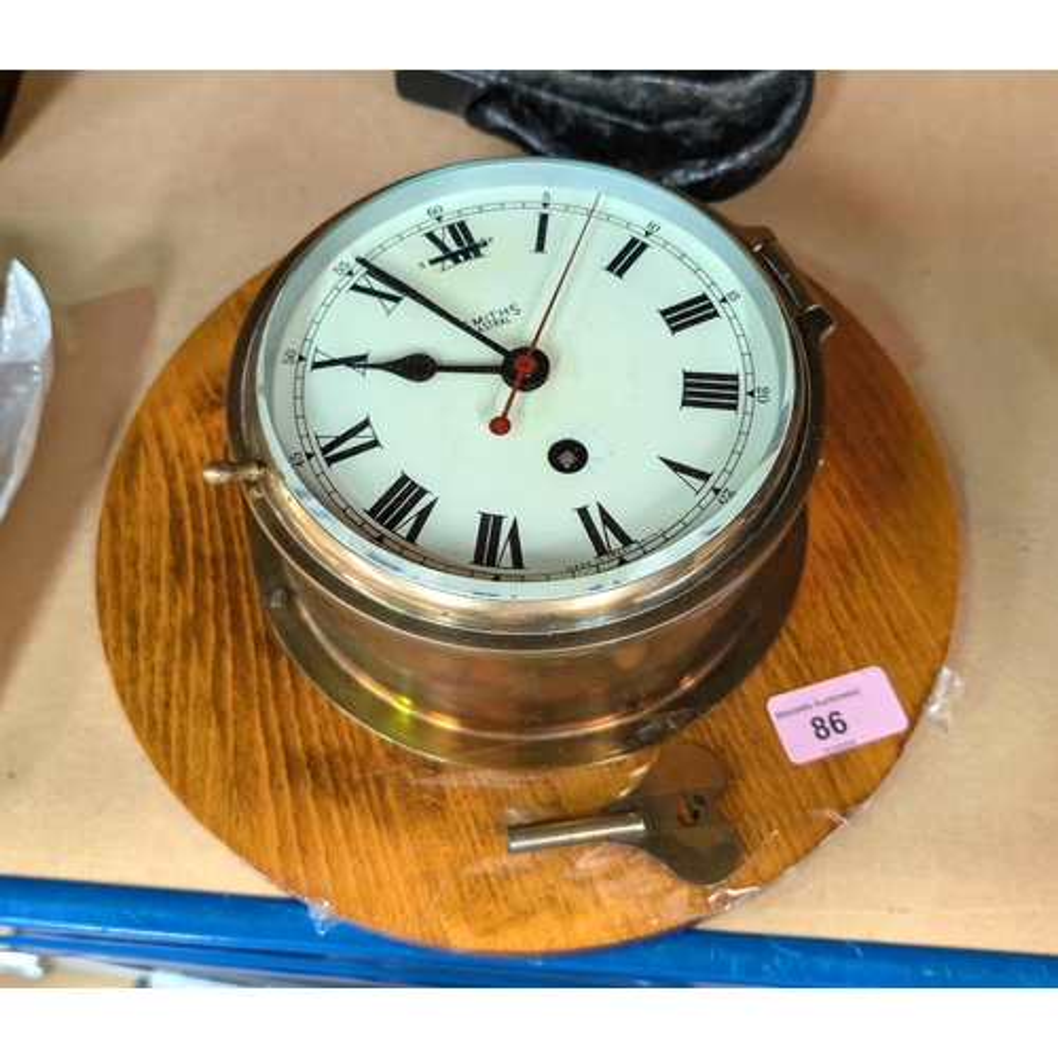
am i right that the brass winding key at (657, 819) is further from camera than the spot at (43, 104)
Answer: No
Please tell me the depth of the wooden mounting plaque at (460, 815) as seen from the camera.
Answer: Approx. 19.9 inches
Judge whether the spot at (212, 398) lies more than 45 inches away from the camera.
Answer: No
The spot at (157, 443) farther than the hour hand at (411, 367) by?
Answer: Approx. 3.1 inches
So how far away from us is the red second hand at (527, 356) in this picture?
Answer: Approx. 19.4 inches
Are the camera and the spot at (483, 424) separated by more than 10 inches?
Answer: Yes
